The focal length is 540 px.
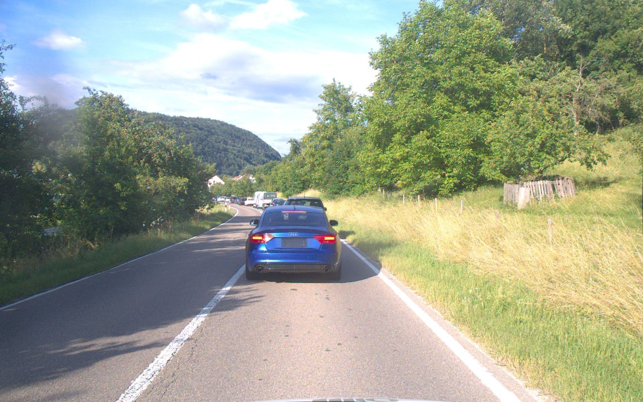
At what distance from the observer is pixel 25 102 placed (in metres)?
12.3

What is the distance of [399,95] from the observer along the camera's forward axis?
30893 millimetres

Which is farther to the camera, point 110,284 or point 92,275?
point 92,275

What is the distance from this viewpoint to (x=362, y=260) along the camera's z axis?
545 inches

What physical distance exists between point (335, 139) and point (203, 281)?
1919 inches

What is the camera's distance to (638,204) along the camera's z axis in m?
17.9

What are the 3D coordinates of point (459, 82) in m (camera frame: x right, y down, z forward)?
(7.39, -6.13, 30.14)

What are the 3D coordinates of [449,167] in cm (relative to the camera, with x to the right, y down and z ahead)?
(701, -167, 3096)

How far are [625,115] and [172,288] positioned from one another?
45.5 ft

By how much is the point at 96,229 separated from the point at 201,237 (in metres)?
4.01

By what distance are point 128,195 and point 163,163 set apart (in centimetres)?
1017

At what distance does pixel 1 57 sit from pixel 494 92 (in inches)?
1031

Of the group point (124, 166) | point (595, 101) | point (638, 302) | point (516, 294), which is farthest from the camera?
point (595, 101)

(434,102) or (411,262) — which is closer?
(411,262)

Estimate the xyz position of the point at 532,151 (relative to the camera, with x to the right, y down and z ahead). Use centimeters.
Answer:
(853, -185, 2246)

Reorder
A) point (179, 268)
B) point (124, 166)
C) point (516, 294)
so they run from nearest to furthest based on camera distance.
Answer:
point (516, 294)
point (179, 268)
point (124, 166)

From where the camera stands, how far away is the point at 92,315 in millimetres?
7065

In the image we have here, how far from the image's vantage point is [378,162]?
34.9m

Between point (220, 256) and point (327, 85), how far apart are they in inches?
2081

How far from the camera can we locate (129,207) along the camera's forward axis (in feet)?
66.2

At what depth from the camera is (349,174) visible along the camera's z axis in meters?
47.2

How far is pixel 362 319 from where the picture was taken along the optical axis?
7026 millimetres

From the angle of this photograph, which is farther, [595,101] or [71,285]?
[595,101]
